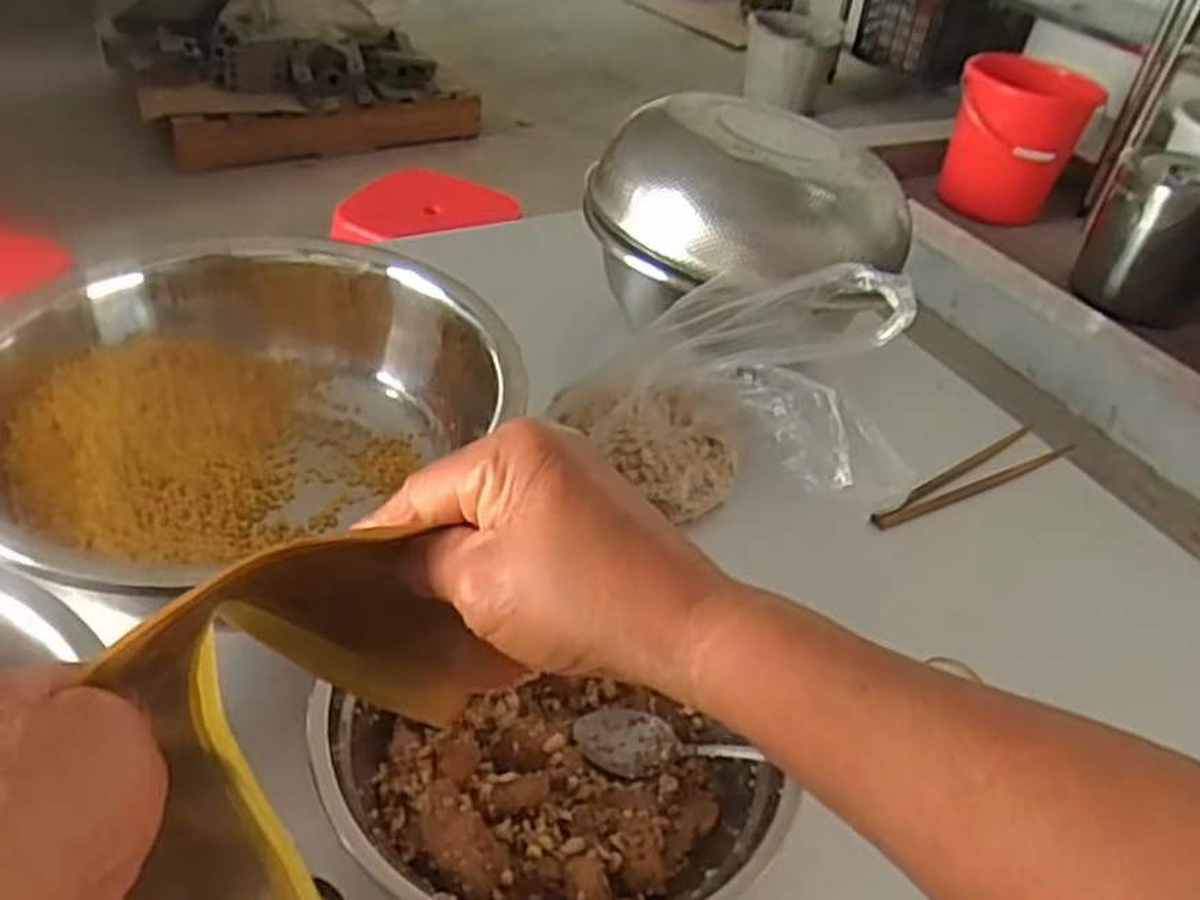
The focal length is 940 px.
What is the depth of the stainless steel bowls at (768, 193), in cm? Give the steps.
Edges: (583, 207), (911, 209)
Physical size ≈ 28.7 cm
Size in the image = √((911 − 583)² + (209 − 207)²) = 328 px
Depth = focal length × physical size ÷ size in the image = 940 × 28.7 ÷ 328 = 82.2 cm
